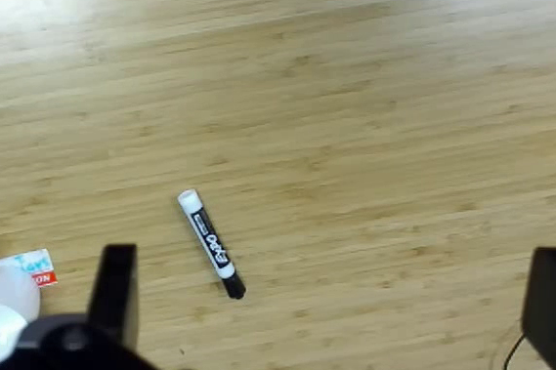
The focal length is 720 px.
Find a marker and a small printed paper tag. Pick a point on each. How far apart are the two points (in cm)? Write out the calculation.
Marker: pixel (191, 203), depth ~ 65.1 cm
Small printed paper tag: pixel (34, 262), depth ~ 68.2 cm
Offset across the image ~ 15.9 cm
Depth offset = 68.2 - 65.1 = 3.1 cm
Total distance = sqrt(offset across the image**2 + depth offset**2) = sqrt(15.9**2 + 3.1**2) = 16.2 cm
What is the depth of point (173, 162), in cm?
65.8
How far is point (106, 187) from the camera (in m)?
0.662
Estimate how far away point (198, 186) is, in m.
0.668
